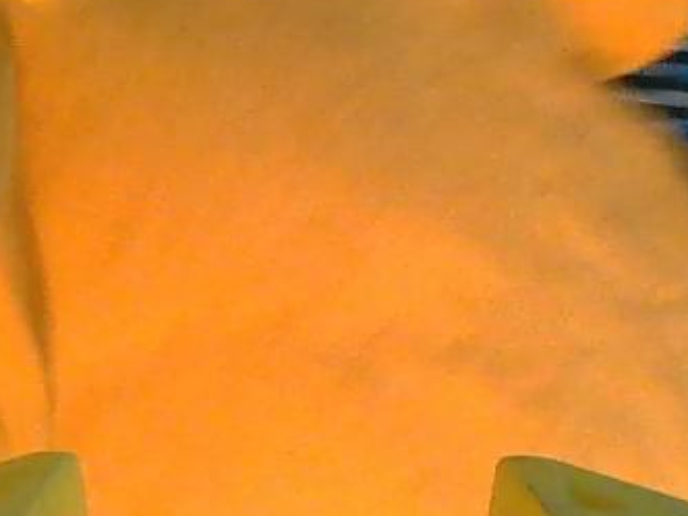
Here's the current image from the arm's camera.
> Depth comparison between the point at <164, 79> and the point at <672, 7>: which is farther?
point at <672, 7>
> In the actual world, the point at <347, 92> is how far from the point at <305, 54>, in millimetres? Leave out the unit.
19
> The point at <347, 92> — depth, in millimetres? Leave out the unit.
270
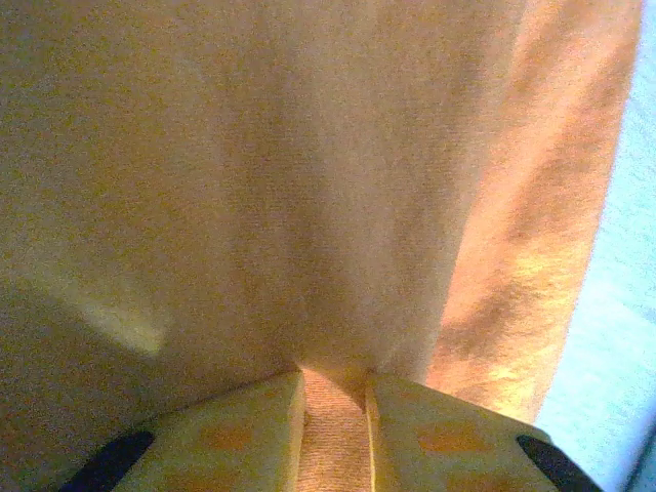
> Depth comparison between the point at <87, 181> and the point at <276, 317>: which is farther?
point at <276, 317>
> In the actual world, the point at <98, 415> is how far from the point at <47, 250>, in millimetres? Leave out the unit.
30
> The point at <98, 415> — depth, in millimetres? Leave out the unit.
69
